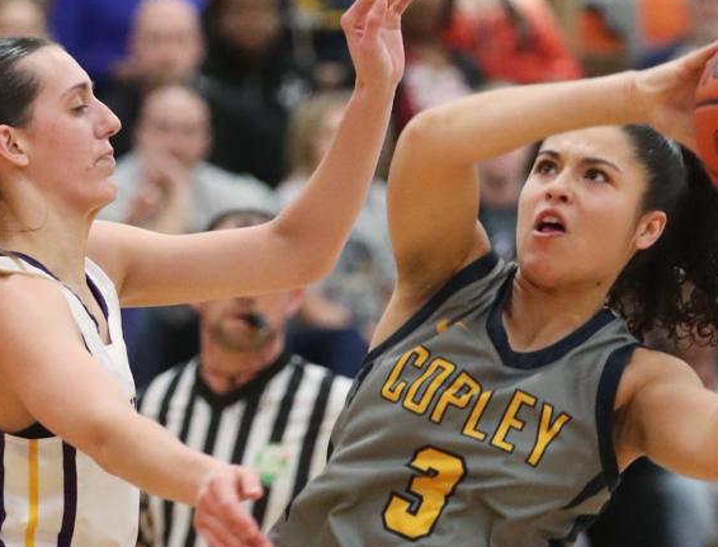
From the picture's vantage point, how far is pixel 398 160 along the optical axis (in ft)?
26.0

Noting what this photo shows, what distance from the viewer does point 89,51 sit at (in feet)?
59.5

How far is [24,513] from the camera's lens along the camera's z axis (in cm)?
675

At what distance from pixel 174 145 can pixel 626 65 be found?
22.9ft

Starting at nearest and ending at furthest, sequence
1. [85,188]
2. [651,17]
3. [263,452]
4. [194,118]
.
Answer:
1. [85,188]
2. [263,452]
3. [194,118]
4. [651,17]

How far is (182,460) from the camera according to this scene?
19.5ft

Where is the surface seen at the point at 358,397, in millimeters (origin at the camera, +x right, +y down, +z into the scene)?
(-1, 228, 7904)

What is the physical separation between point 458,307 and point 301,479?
245 cm

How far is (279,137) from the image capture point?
1759cm

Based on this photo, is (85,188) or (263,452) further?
(263,452)

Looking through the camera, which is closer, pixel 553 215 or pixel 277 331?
pixel 553 215

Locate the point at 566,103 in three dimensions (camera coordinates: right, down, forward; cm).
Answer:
(36, -30, 750)

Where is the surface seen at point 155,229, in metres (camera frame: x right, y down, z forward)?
(-0.74, -0.16, 15.59)

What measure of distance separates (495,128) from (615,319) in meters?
0.52

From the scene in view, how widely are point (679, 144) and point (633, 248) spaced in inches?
9.1

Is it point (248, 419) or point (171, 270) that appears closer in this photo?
point (171, 270)

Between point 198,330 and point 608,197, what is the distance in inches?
280

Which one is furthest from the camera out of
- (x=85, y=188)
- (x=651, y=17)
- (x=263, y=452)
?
(x=651, y=17)

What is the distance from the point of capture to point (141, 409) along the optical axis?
11.2 m

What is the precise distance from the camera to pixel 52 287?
266 inches

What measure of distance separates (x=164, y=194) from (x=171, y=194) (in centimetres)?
3

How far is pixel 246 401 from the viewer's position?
1075 cm

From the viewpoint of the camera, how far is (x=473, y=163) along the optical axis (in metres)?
7.84
